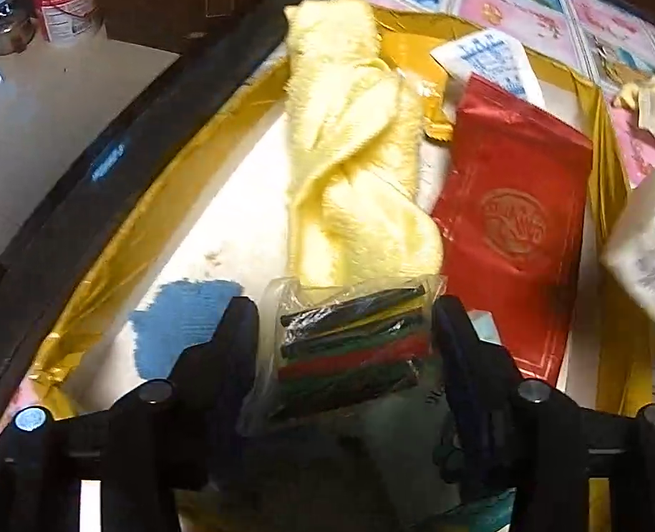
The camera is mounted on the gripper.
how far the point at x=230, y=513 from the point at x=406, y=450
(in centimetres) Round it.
around 5 centimetres
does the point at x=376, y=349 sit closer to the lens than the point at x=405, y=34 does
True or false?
true
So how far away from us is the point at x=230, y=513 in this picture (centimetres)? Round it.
around 11 centimetres
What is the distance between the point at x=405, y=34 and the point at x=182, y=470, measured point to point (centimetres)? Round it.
around 26 centimetres
